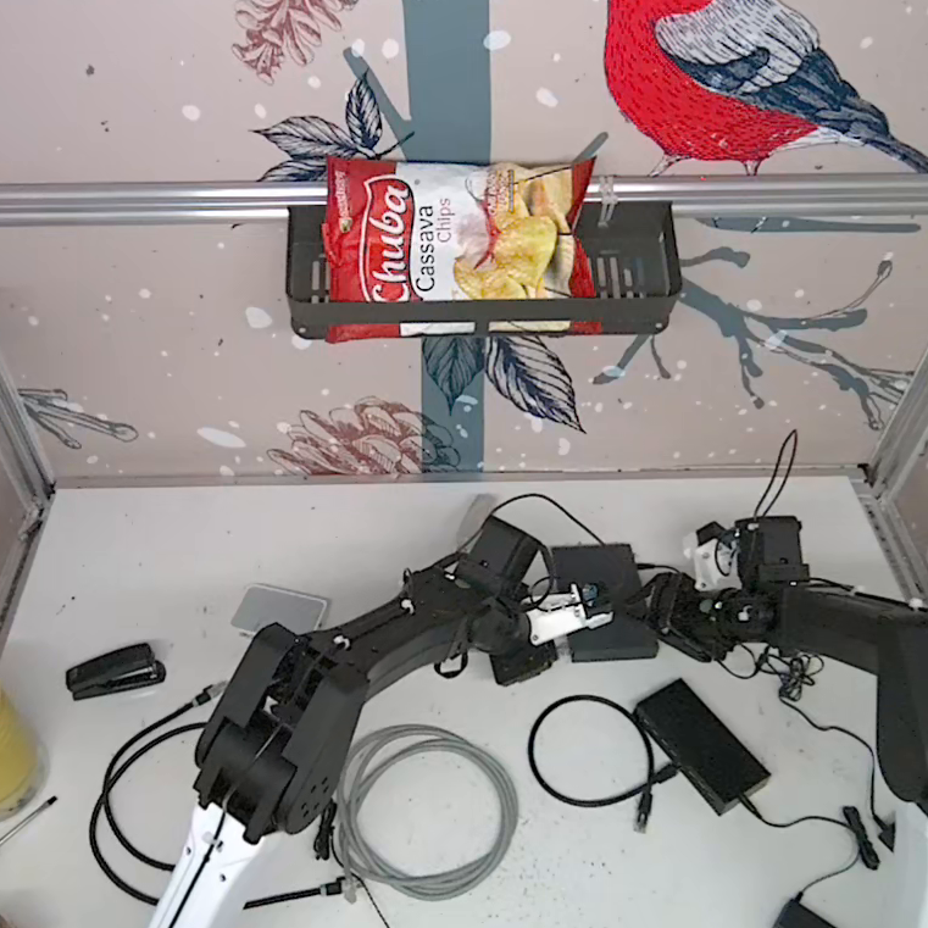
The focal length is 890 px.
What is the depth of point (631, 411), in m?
1.211
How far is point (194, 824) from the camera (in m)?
0.642
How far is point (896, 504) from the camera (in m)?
1.268
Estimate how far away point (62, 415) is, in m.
1.192
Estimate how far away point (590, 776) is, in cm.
94.8
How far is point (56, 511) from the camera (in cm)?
121.7
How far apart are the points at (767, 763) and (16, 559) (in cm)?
98.9
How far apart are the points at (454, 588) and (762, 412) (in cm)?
62.5
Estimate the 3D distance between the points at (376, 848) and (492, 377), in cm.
61.1
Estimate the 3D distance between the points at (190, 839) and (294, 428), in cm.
69.0
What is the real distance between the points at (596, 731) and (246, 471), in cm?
61.1
